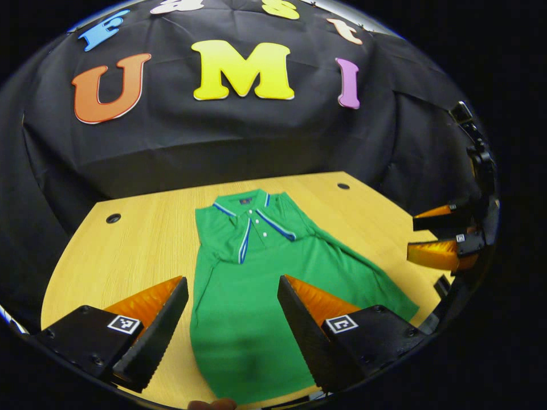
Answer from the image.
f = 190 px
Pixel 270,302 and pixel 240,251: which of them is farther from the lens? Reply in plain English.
Comparing how far pixel 270,302 and pixel 240,251 are from the camera, the farther is pixel 240,251.

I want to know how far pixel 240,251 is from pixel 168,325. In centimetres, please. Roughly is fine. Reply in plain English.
In the real scene, pixel 240,251 and pixel 168,325 are separated by 23cm, point to point.

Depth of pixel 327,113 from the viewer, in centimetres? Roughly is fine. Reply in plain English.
The distance between the lens and pixel 327,113 is 61cm.

